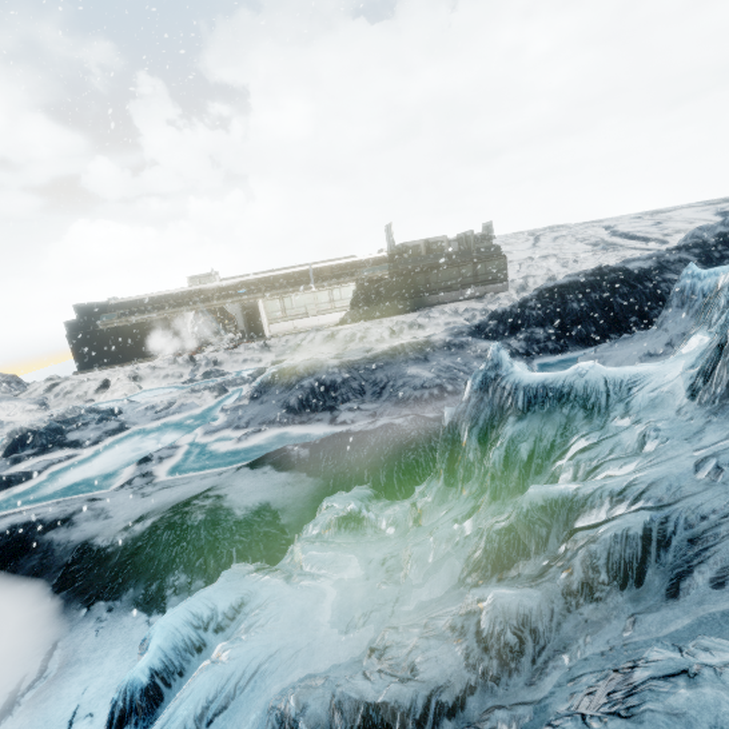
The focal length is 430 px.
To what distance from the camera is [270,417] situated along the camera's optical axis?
15.0 meters

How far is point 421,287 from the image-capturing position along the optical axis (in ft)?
105

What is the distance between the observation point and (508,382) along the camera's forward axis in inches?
189

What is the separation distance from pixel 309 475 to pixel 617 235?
5093 cm

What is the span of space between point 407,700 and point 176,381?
25.8m

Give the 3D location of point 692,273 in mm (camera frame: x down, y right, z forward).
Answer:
(-2825, 10247, 13799)

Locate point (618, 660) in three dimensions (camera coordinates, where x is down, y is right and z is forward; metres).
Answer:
(1.59, 1.36, 2.25)

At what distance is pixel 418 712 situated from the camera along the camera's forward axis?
9.10ft

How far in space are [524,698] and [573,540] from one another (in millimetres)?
1029

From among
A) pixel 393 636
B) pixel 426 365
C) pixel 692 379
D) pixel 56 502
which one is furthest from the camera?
pixel 426 365

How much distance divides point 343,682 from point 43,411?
88.2 feet

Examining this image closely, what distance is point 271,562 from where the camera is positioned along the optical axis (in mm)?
7101

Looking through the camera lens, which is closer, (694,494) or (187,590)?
(694,494)

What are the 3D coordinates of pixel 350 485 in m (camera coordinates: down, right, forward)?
(2.50, -0.30, 8.66)

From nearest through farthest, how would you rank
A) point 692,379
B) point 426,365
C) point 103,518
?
point 692,379 → point 103,518 → point 426,365

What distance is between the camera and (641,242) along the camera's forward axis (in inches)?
1707

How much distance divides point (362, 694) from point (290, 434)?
437 inches

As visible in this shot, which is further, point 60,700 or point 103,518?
point 103,518

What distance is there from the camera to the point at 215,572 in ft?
22.5

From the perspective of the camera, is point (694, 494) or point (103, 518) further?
point (103, 518)

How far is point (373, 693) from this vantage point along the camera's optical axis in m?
3.07

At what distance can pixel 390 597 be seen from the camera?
14.3 feet

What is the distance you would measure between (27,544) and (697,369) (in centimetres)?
1196
